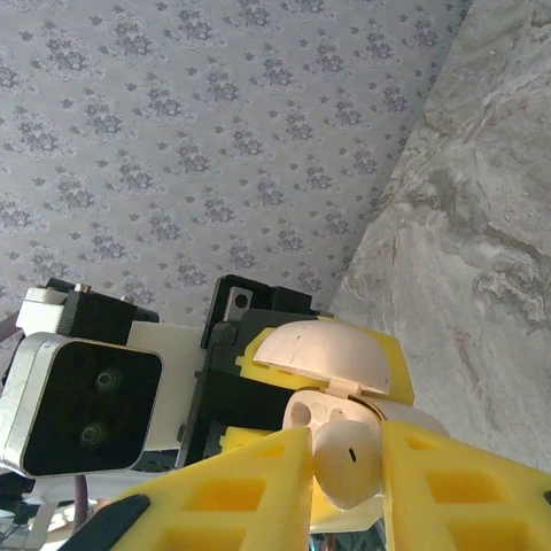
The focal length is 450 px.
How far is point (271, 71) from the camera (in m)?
0.684
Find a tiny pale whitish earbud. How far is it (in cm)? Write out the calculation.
Position in the image: (346, 447)
Endpoints: (345, 420), (349, 507)
Span in the image = √((349 − 345)² + (507 − 420)²) = 87 px
Physical span ≈ 1.6 cm
Depth = focal length × physical span ÷ span in the image = 450 × 1.6 ÷ 87 = 8.3 cm
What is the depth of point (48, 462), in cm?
12.7
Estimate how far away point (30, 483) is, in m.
0.424
